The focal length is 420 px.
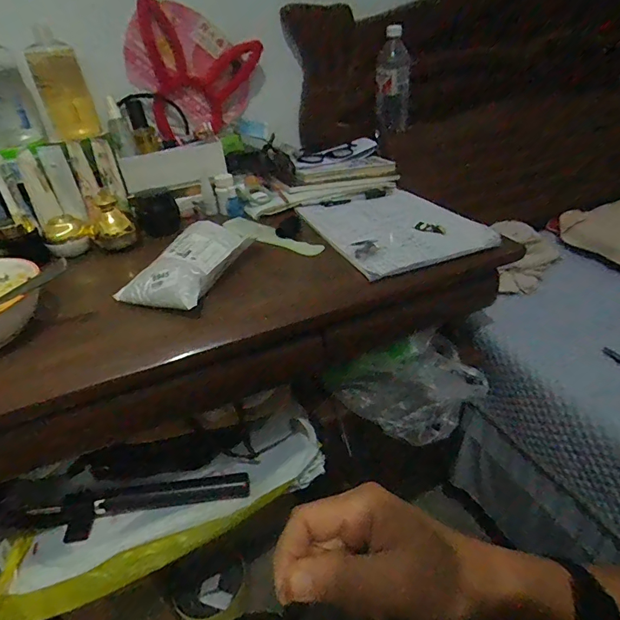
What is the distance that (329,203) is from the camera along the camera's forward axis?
772 millimetres

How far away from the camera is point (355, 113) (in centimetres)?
102.0

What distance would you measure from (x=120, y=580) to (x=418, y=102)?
1017 millimetres

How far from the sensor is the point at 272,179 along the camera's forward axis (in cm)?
84.4

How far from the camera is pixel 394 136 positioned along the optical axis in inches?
41.04

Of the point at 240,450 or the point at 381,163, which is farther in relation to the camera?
the point at 381,163

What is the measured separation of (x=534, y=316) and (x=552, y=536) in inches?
15.82

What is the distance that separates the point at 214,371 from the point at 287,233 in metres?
0.249

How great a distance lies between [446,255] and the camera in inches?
23.06

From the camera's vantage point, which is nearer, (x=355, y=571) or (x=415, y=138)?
(x=355, y=571)

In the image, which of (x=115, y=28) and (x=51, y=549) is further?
(x=115, y=28)

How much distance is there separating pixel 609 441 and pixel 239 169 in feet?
2.543

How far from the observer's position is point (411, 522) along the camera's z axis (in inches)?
9.26

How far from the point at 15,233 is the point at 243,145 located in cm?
42.2

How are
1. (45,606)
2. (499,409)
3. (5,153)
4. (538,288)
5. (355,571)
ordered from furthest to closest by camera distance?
(538,288) → (499,409) → (5,153) → (45,606) → (355,571)

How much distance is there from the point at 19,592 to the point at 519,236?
1.123 metres

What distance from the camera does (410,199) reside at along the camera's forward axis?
0.756 m

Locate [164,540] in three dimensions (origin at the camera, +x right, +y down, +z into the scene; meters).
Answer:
(-0.216, 0.340, 0.616)

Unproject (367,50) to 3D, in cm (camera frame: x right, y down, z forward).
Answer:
(12.1, -54.5, 87.4)

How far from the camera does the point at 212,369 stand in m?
0.654

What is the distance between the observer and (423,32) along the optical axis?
0.797 m

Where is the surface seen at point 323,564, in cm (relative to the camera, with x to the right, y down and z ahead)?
(0.7, 13.9, 22.7)

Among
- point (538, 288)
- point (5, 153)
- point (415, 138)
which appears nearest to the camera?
point (5, 153)
